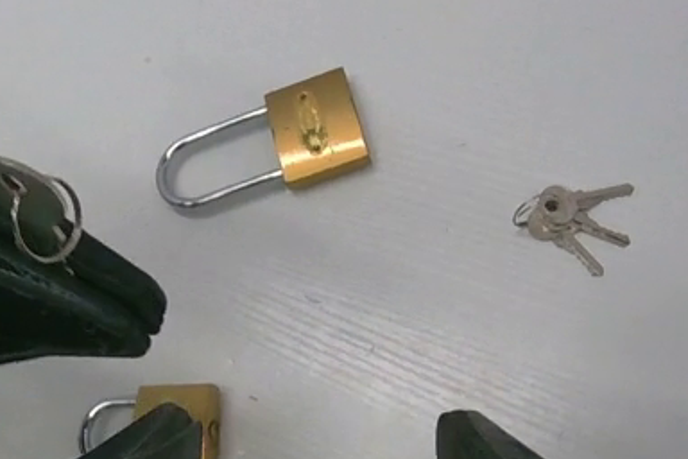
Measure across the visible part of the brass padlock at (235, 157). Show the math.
Actual size: about 11.6 cm
Edge pixels: (156, 185), (357, 115)
Apparent size = sqrt((357 - 156)^2 + (185 - 115)^2) = 213 px
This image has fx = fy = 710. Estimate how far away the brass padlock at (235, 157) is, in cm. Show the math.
Depth = focal length * actual size / apparent size = 710 * 11.6 / 213 = 38.7 cm
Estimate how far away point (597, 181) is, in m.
0.332
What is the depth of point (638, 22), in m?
0.348
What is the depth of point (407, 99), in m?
0.368
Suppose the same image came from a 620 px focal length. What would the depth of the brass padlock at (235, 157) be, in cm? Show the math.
Depth = focal length * actual size / apparent size = 620 * 11.6 / 213 = 33.8 cm
